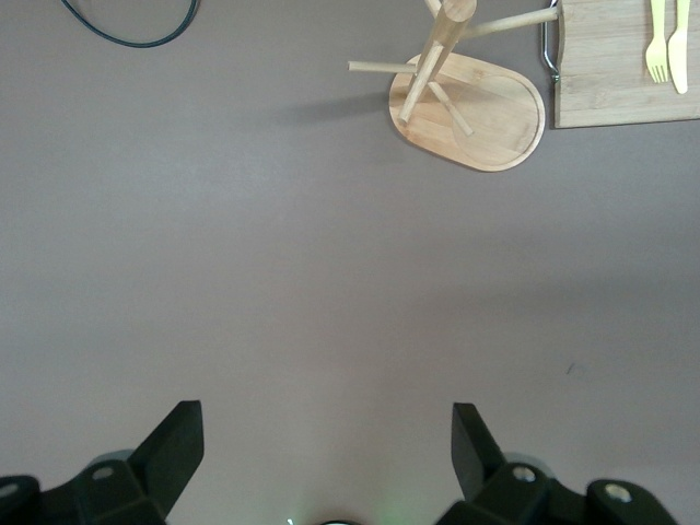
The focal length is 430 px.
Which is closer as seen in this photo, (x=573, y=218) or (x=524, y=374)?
(x=573, y=218)

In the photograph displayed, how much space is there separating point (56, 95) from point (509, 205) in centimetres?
67.0

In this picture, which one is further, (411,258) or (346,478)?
(346,478)

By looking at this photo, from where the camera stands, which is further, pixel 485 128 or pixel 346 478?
pixel 346 478

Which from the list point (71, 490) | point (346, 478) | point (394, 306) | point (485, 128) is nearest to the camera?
point (71, 490)

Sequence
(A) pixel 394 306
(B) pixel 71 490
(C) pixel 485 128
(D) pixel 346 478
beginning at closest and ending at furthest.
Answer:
(B) pixel 71 490 → (C) pixel 485 128 → (A) pixel 394 306 → (D) pixel 346 478

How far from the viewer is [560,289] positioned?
2.072ft

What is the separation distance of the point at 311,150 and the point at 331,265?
0.169 meters

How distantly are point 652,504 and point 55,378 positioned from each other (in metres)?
0.810

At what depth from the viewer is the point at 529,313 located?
0.639 meters

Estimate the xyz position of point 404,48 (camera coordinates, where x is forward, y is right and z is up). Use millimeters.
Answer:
(581, 70, 301)

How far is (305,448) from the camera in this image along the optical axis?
27.03 inches

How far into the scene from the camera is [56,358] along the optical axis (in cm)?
67.1

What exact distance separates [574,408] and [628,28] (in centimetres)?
54.7

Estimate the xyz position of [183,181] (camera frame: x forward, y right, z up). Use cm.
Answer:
(61.9, -25.0, 12.6)

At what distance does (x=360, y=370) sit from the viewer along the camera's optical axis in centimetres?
66.1

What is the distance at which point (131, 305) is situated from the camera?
65.3 cm

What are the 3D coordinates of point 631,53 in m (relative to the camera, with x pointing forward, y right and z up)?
(0.558, 0.369, 0.284)

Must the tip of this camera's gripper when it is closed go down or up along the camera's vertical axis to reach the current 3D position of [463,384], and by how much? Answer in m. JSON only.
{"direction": "down", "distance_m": 0.121}

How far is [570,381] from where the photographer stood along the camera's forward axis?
25.78 inches

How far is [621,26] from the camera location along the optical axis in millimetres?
553

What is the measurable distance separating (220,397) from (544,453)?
0.527 m

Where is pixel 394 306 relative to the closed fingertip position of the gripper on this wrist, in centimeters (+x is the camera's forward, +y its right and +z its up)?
(47.8, 7.2, 0.2)

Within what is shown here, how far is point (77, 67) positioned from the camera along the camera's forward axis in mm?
596

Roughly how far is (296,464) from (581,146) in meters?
0.653

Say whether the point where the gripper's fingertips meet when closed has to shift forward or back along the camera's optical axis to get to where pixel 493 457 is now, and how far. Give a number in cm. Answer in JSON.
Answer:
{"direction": "back", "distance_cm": 4.8}

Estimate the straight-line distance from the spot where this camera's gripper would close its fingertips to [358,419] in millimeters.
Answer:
542
